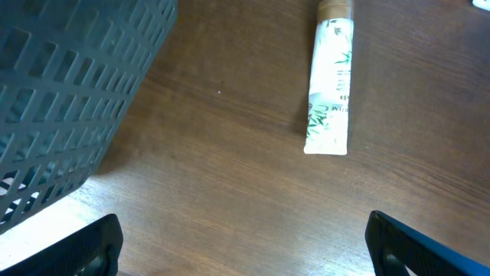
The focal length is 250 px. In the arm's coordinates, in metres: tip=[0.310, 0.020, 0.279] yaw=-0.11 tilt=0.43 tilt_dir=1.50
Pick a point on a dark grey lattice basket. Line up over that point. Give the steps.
Dark grey lattice basket: at (80, 45)
Going straight down, the gripper lands at: (247, 155)
Gap right in the image ≈ -0.135 m
Gap up in the image ≈ 0.105 m
Image right, in the arm's axes = (cos(yaw), sin(yaw)) = (cos(-0.11), sin(-0.11)) = (0.994, -0.110)
Image up, in the arm's axes = (-sin(yaw), cos(yaw)) = (0.110, 0.994)
Move = gap right · image right + gap up · image up = -0.135 · (0.994, -0.110) + 0.105 · (0.110, 0.994) = (-0.123, 0.119) m
Target = tip + move = (0.310, 0.020) + (-0.123, 0.119) = (0.187, 0.139) m
Length of the move = √((-0.123)² + 0.119²) = 0.171 m
Lined up to begin with (within 0.02 m)? 0.171 ≥ 0.02, so no
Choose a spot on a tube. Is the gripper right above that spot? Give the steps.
Tube: at (332, 53)
Going straight down, the gripper lands at: (247, 155)
Gap right in the image ≈ 0.111 m
Gap up in the image ≈ 0.142 m
Image right, in the arm's axes = (cos(yaw), sin(yaw)) = (cos(-0.11), sin(-0.11)) = (0.994, -0.110)
Image up, in the arm's axes = (-sin(yaw), cos(yaw)) = (0.110, 0.994)
Move = gap right · image right + gap up · image up = 0.111 · (0.994, -0.110) + 0.142 · (0.110, 0.994) = (0.126, 0.129) m
Target = tip + move = (0.310, 0.020) + (0.126, 0.129) = (0.436, 0.149) m
Length of the move = √(0.126² + 0.129²) = 0.180 m
Lined up (within 0.02 m)? 0.180 ≥ 0.02, so no
